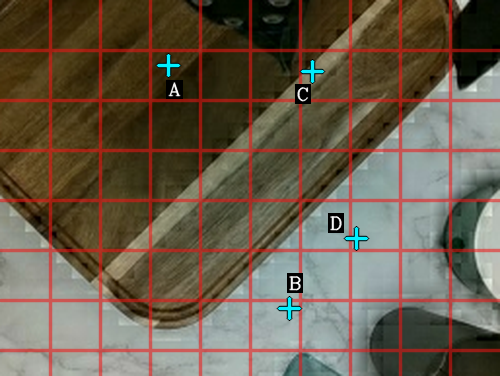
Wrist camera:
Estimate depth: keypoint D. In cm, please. It's 52.6 centimeters away.
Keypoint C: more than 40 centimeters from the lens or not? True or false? True
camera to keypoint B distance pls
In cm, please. The depth is 52.3 centimeters.
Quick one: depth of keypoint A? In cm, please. Depth: 51.7 centimeters.
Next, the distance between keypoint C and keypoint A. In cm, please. My estimate is 12.4 centimeters.
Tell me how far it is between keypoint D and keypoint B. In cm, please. They're about 8.5 centimeters apart.
